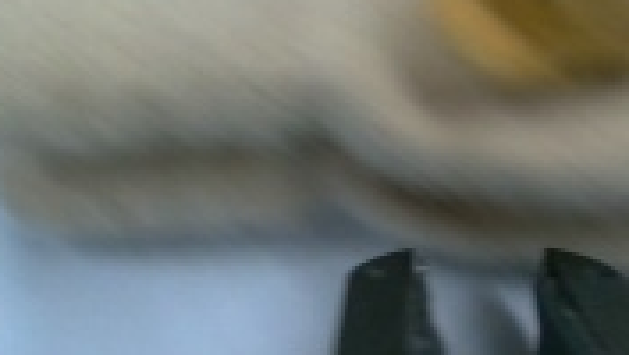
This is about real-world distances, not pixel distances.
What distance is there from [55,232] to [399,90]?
0.07 meters

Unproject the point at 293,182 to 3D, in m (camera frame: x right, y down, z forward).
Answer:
(-0.003, 0.001, 0.135)

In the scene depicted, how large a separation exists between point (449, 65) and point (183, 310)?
0.202 ft

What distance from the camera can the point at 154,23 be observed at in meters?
0.12

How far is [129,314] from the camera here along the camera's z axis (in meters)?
0.14

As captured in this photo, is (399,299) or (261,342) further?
(261,342)

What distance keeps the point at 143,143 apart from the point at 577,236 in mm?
71

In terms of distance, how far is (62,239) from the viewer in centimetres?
15.0

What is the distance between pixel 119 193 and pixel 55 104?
0.02 m

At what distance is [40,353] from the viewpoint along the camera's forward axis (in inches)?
5.55

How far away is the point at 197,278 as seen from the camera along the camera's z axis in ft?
0.46

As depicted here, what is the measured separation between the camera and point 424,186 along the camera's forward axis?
0.12m

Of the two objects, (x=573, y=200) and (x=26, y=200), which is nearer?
(x=573, y=200)

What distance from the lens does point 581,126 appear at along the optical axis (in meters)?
0.11

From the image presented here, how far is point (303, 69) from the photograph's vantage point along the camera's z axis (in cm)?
11.0

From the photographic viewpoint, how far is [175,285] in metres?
0.14

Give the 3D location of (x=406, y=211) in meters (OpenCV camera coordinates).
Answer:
(0.016, 0.006, 0.131)

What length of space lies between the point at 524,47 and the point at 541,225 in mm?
29

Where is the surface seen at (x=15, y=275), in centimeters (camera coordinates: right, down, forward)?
(-5.3, 1.8, 14.5)

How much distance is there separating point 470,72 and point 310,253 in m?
0.05
